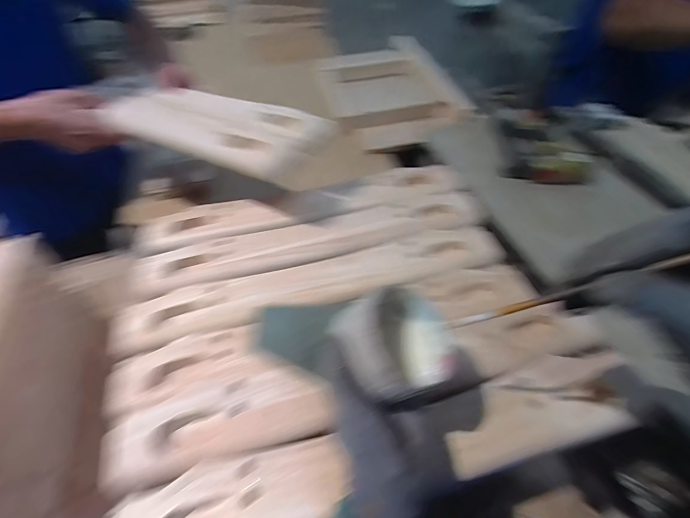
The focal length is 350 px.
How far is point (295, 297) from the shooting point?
1.443 feet

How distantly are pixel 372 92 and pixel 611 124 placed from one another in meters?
0.611

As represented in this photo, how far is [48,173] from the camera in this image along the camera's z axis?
2.768ft

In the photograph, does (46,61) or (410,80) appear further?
(410,80)

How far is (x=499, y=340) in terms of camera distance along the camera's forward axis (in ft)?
1.224

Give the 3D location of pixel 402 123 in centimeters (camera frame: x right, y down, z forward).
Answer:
(15.3, -36.1, 93.9)

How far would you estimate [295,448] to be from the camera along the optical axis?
0.316 meters

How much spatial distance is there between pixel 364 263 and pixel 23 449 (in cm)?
39.5

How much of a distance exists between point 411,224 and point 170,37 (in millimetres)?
1407

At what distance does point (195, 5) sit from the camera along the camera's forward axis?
1470mm

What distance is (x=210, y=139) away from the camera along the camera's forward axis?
1.614 ft

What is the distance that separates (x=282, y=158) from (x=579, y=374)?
15.86 inches

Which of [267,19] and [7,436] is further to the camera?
[267,19]

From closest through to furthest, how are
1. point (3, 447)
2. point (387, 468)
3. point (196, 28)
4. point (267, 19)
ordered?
1. point (387, 468)
2. point (3, 447)
3. point (267, 19)
4. point (196, 28)

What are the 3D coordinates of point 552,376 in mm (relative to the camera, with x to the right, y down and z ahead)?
(208, 118, 354)

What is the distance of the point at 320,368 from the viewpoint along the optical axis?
0.247 m

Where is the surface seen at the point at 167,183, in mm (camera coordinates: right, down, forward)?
(-425, -180, 844)

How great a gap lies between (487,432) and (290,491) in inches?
7.11

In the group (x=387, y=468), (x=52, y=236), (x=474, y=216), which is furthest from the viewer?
(x=52, y=236)

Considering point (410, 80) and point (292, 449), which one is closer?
point (292, 449)

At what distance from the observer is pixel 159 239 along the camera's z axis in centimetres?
51.4

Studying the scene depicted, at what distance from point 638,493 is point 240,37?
5.295ft

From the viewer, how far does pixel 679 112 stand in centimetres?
90.8
